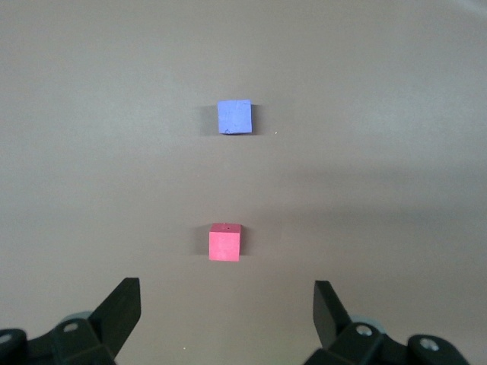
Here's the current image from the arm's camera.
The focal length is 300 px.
### Is the purple-blue cube seen at (233, 112) less than 20 cm away from the gripper tips or not?
nope

### Left or right: where is the pinkish-red cube seen at (224, 233) relative to the jaws?
left

### Tool tip moves 80 cm along its heading. Still short of the pinkish-red cube seen at (224, 233) afterwards?
nope

